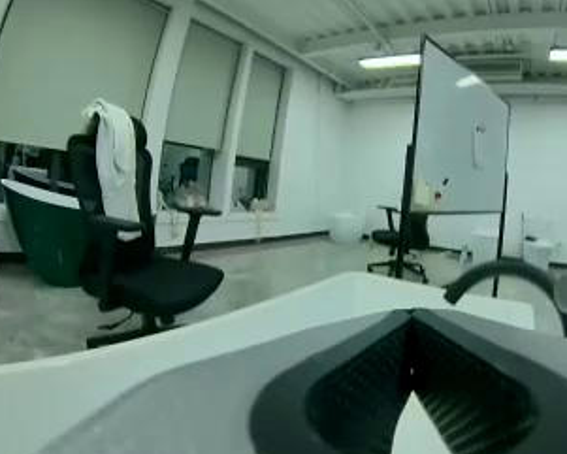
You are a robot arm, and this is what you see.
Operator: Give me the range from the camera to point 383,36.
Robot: 279.4 cm.
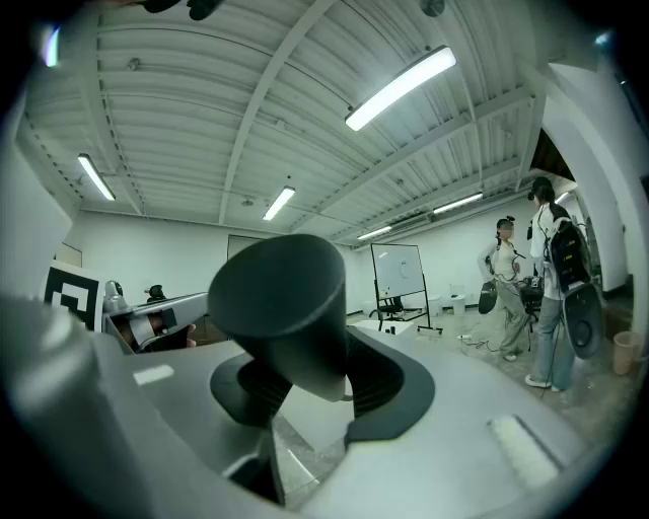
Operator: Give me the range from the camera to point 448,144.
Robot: 172.2 cm.
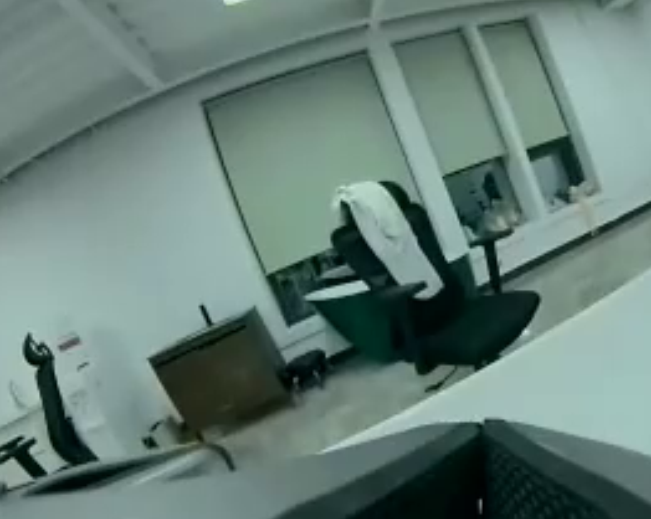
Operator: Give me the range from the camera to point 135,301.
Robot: 360.5 cm.
